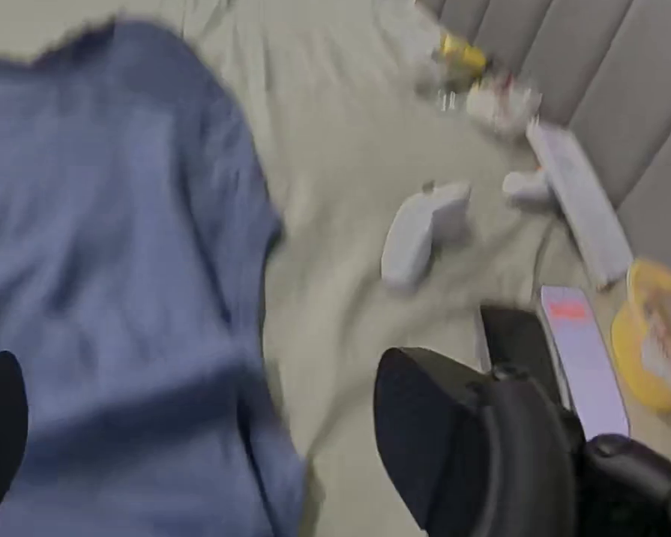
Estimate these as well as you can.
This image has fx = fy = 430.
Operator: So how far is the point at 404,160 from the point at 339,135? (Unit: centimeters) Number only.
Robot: 7.8
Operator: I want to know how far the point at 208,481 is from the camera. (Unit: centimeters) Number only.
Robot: 21.1
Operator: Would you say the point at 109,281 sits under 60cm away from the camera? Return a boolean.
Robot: true
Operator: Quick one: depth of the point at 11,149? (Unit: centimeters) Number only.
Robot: 27.0
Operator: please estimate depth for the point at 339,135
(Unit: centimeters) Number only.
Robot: 45.3
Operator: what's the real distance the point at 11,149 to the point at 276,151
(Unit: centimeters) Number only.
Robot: 24.8
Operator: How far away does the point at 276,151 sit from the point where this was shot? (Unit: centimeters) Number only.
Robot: 39.9
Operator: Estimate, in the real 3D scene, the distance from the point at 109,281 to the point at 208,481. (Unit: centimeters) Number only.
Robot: 14.2
